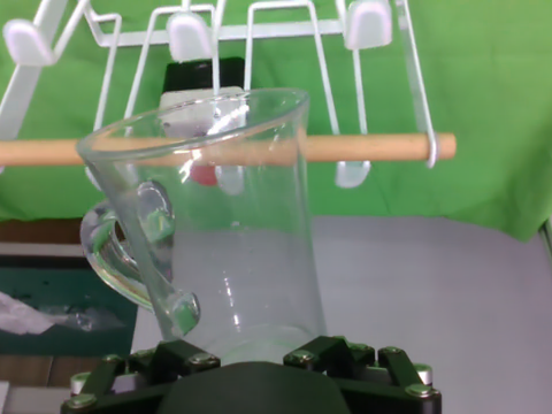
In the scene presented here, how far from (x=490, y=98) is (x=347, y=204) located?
0.192 m

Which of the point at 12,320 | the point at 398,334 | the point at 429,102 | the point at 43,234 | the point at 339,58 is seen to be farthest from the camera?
the point at 12,320

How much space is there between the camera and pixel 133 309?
3.349ft

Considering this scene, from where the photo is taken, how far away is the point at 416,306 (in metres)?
0.705

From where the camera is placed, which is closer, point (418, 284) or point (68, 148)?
point (68, 148)

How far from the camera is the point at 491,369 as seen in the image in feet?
2.174

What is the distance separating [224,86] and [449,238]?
18.62 inches

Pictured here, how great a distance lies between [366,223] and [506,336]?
0.763ft

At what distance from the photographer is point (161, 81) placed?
17.94 inches

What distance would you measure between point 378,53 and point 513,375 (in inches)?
17.92

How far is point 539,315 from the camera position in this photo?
0.700m

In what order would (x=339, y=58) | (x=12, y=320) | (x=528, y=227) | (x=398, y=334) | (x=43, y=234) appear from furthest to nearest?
1. (x=12, y=320)
2. (x=43, y=234)
3. (x=398, y=334)
4. (x=528, y=227)
5. (x=339, y=58)

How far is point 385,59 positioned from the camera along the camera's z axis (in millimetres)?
441

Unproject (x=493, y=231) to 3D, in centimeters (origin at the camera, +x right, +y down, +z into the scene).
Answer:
(31.3, 3.5, 76.1)

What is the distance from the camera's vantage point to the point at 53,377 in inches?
53.35

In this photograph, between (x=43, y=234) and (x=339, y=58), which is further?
(x=43, y=234)

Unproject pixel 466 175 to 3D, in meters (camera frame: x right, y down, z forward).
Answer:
(0.199, -0.033, 0.552)

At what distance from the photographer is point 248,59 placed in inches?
14.57

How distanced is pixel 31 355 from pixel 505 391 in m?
1.040

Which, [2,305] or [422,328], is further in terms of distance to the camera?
[2,305]

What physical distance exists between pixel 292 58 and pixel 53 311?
82.0 centimetres

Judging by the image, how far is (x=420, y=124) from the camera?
0.926ft

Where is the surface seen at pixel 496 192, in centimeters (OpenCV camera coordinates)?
(23.5, -1.5, 56.3)
